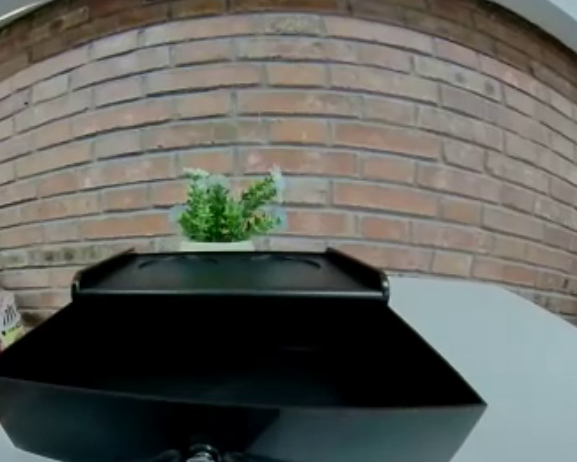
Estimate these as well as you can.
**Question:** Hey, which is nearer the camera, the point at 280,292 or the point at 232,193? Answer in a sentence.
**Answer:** Comparing the point at 280,292 with the point at 232,193, the nearer to the camera is the point at 280,292.

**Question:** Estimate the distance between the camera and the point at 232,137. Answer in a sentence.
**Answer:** From where the picture was taken, the point at 232,137 is about 550 mm away.

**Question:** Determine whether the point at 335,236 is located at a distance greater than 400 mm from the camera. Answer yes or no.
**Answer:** yes

